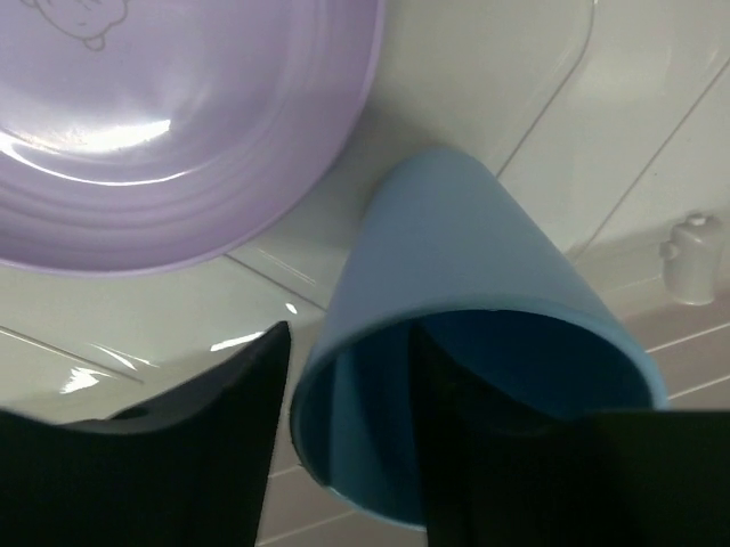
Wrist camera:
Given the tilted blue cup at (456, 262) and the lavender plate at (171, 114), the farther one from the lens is the lavender plate.
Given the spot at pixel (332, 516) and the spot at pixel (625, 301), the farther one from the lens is the spot at pixel (625, 301).
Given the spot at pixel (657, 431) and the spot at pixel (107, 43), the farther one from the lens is the spot at pixel (107, 43).
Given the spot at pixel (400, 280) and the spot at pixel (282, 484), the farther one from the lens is the spot at pixel (282, 484).
